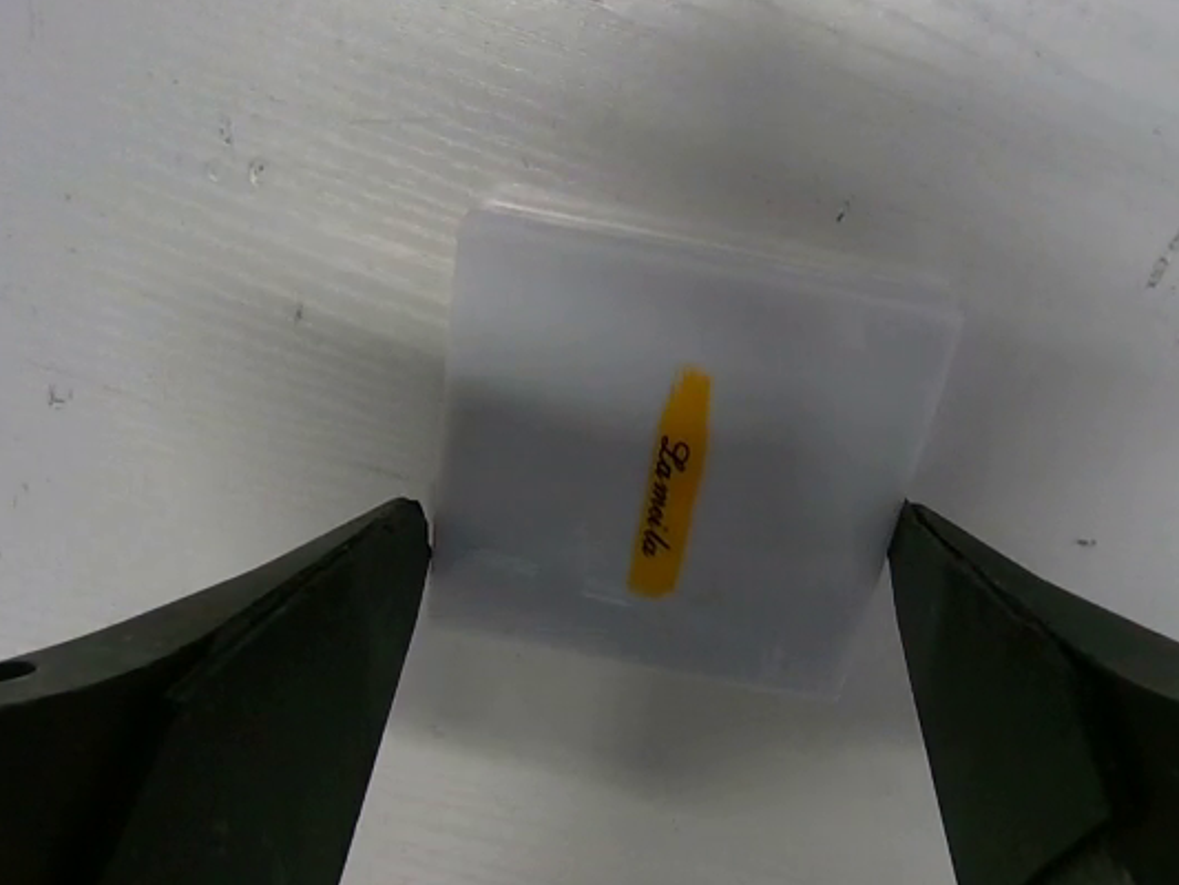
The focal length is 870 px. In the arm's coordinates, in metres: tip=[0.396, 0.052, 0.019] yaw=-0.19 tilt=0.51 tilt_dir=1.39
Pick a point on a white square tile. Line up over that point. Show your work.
White square tile: pixel (693, 481)
Where the gripper would land: (656, 521)
Gap right in the image ≈ 0.007 m
Gap up in the image ≈ 0.008 m
Image right, in the arm's axes = (cos(yaw), sin(yaw)) = (cos(-0.19), sin(-0.19)) = (0.982, -0.189)
Image up, in the arm's axes = (-sin(yaw), cos(yaw)) = (0.189, 0.982)
Move = gap right × image right + gap up × image up = 0.007 × (0.982, -0.189) + 0.008 × (0.189, 0.982) = (0.008, 0.007) m
Target = tip + move = (0.396, 0.052) + (0.008, 0.007) = (0.404, 0.059) m
Length of the move = √(0.008² + 0.007²) = 0.011 m
Lined up already (within 0.02 m)? 0.011 < 0.02, so yes
